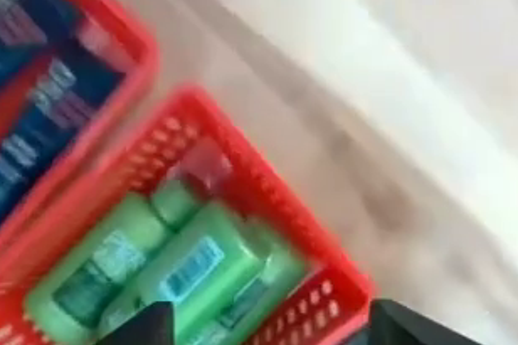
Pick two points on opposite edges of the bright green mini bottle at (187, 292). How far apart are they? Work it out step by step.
Real size ≈ 3.5 cm
Endpoints: (154, 260), (212, 316)
Size in pixels = √((212 − 154)² + (316 − 260)²) = 81 px
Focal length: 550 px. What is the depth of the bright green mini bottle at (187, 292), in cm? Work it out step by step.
Distance from the camera = focal length × real size ÷ size in pixels = 550 × 3.5 ÷ 81 = 23.8 cm
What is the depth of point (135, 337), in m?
0.09
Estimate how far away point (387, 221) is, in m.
0.26
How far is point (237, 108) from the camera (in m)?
0.26
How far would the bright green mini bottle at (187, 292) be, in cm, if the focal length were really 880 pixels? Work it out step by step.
Distance from the camera = focal length × real size ÷ size in pixels = 880 × 3.5 ÷ 81 = 38.0 cm
